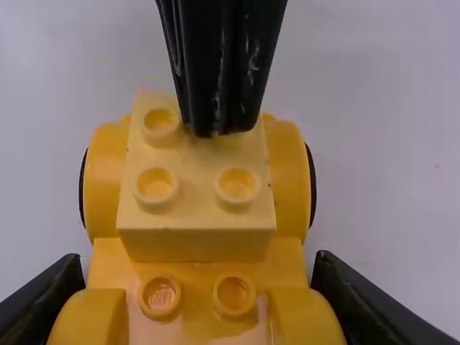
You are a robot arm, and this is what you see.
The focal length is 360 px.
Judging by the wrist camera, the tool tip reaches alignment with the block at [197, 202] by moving up.
